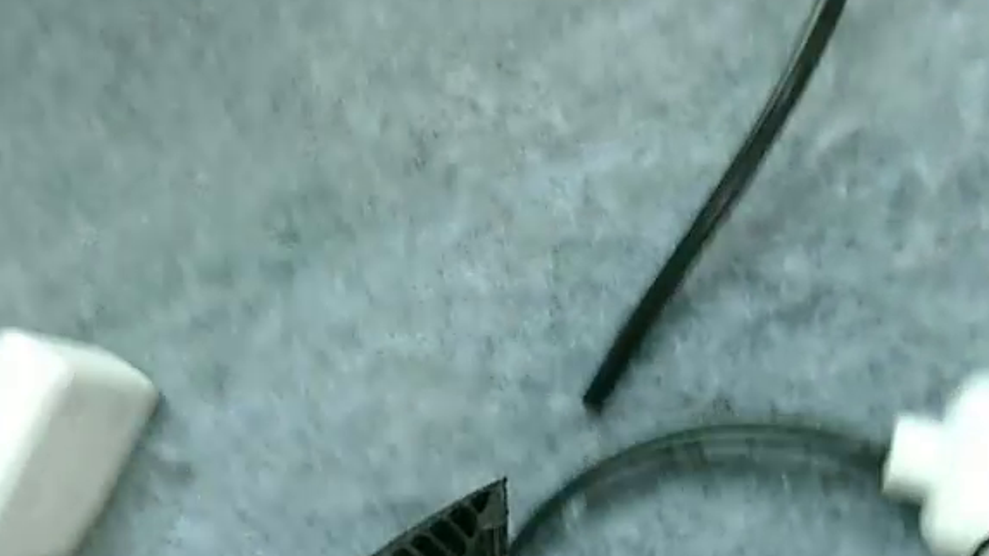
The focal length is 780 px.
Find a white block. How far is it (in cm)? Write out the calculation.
Position in the image: (52, 442)
Endpoints: (75, 342), (75, 544)
Span in pixels = 544 - 342 = 202 px
Physical span: about 4.4 cm
Distance = focal length * physical span / span in pixels = 780 * 4.4 / 202 = 17.0 cm
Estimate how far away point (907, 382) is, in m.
0.137
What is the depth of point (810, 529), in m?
0.138
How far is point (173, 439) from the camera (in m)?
0.168
